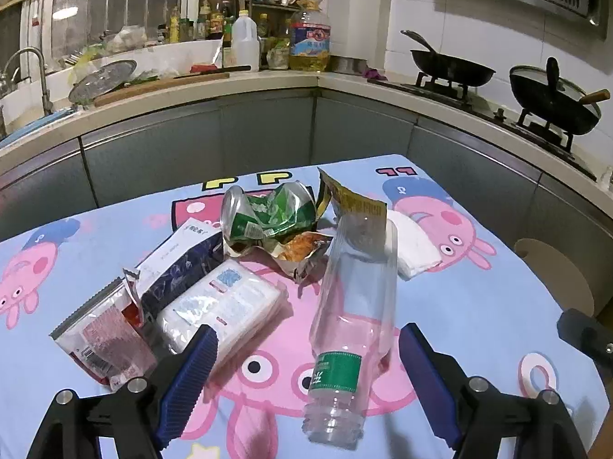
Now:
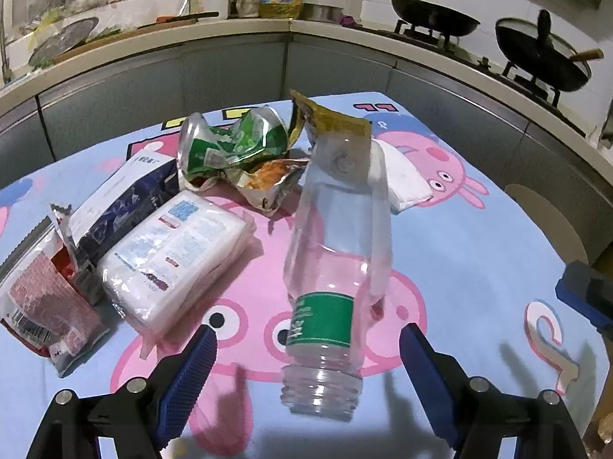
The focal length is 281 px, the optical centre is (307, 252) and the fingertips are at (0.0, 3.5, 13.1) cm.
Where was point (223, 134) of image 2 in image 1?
[259, 203]
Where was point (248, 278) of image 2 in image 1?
[280, 334]
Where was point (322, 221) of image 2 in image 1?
[343, 287]
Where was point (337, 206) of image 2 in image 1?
[356, 274]
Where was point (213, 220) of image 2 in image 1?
[254, 288]
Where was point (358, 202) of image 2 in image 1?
[375, 270]
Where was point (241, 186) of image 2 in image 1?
[276, 256]
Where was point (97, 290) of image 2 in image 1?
[155, 336]
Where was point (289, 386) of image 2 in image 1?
[309, 419]
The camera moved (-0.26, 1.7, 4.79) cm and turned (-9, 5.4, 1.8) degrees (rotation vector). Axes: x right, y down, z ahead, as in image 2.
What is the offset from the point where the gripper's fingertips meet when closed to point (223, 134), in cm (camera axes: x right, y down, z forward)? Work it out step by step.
Match in image 1: (259, 203)
Lens distortion: too large to triangulate
Estimated depth ≈ 24.8 cm
Right of the camera ≈ -8.2 cm
Down from the camera ≈ -11.6 cm
From the fingertips = (right, down, depth) - fingertips = (-8.2, -11.6, 24.8) - (0.0, 3.5, 13.1) = (-8.2, -15.1, 11.7) cm
Would closing now pinch that exact spot? no
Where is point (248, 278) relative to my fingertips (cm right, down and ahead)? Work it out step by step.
Match in image 1: (280, 334)
Lens distortion: too large to triangulate
Estimated depth ≈ 19.5 cm
Right of the camera = (x - centre x) * depth / focal length = (248 - 307) * 19.5 / 281 = -4.1 cm
Down from the camera = (y - centre y) * depth / focal length = (278 - 252) * 19.5 / 281 = 1.8 cm
From the fingertips = (right, down, depth) - fingertips = (-4.1, 1.8, 19.5) - (0.0, 3.5, 13.1) = (-4.1, -1.7, 6.4) cm
Would closing now pinch that exact spot? no
